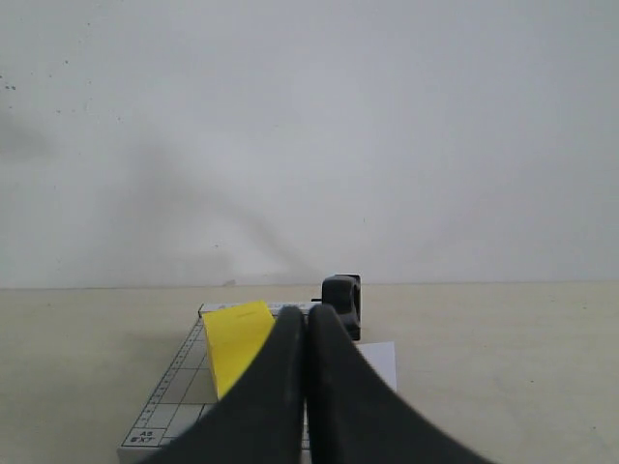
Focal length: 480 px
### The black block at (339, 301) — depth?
265 mm.

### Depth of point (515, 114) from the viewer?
611 mm.

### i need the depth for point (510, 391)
464 mm.

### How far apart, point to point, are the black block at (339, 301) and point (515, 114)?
458 mm.

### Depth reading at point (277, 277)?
719 mm.

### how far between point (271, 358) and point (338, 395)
17 mm.

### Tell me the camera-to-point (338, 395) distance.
77 mm.

